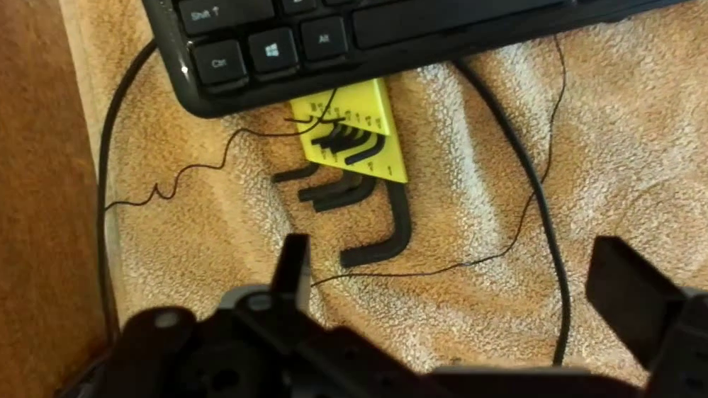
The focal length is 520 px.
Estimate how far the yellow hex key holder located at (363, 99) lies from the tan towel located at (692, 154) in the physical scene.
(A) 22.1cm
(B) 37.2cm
A
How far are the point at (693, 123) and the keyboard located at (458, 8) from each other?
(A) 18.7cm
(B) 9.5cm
A
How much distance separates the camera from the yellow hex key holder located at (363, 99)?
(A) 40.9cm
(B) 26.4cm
B
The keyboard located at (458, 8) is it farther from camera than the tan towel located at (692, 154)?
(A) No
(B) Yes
A
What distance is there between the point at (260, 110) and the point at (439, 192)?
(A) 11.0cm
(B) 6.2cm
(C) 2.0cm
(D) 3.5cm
A
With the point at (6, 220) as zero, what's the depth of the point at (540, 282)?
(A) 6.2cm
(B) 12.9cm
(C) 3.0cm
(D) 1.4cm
A
